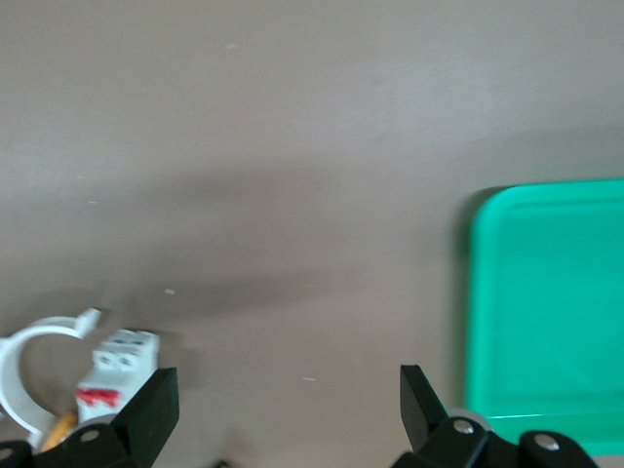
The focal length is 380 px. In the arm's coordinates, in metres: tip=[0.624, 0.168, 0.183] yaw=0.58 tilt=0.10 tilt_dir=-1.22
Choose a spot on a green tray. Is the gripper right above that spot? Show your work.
Green tray: pixel (544, 370)
Spot straight below the gripper: (304, 258)
Offset right in the picture ~ 0.233 m
Offset up in the picture ~ -0.117 m
Picture right, in the arm's axes = (cos(yaw), sin(yaw)) = (cos(0.58), sin(0.58)) = (0.836, 0.548)
Picture up, in the arm's axes = (-sin(yaw), cos(yaw)) = (-0.548, 0.836)
Move = offset right * picture right + offset up * picture up = 0.233 * (0.836, 0.548) + (-0.117) * (-0.548, 0.836) = (0.259, 0.030) m
New position = tip + move = (0.624, 0.168) + (0.259, 0.030) = (0.883, 0.198) m
Distance to move = sqrt(0.259**2 + 0.030**2) = 0.261 m
Lined up (within 0.02 m)? 0.261 >= 0.02, so no
